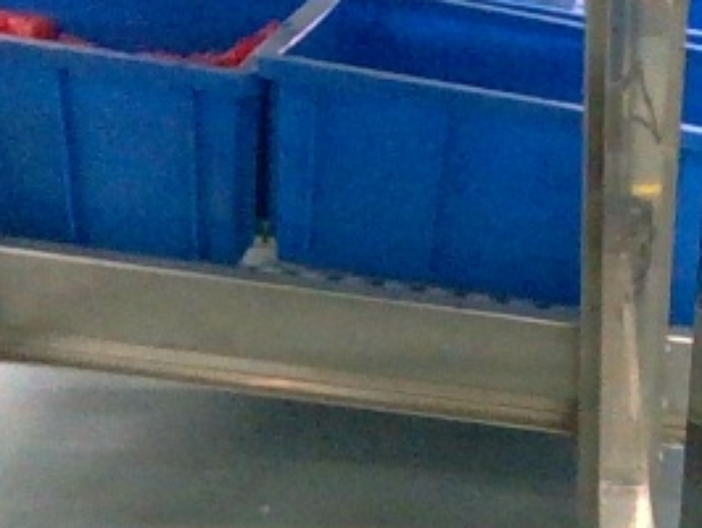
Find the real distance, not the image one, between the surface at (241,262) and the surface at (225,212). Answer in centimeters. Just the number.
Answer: 4.6
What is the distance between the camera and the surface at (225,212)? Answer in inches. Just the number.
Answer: 35.8
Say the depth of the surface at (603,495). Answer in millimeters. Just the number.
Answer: 749
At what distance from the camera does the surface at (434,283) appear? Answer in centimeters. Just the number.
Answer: 91.8
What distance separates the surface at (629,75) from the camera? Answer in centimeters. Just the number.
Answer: 68.0
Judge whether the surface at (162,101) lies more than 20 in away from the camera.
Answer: yes
